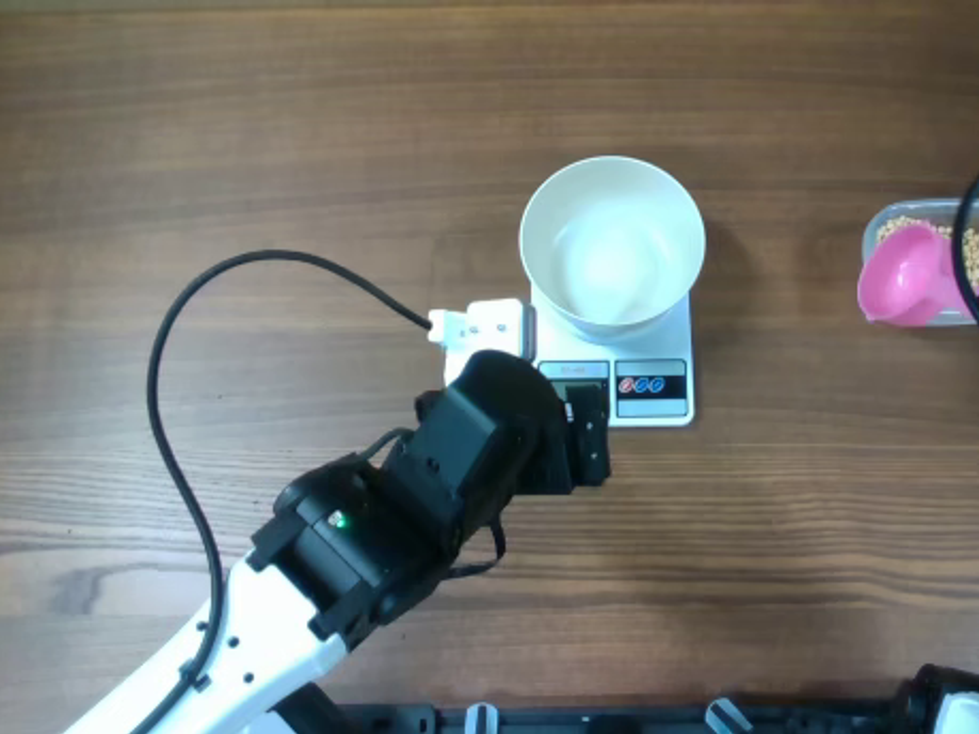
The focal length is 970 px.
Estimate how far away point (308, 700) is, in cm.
70.0
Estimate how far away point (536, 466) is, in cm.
63.5
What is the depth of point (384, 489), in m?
0.531
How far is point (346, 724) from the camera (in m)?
0.707
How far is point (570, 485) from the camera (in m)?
0.630
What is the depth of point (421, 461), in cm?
51.4
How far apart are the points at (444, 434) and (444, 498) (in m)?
0.036
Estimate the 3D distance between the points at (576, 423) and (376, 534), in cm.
18.8
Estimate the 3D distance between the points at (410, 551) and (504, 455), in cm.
7.2
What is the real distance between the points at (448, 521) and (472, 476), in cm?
2.7
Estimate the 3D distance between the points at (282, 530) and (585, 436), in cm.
22.2
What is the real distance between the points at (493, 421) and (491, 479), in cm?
5.1
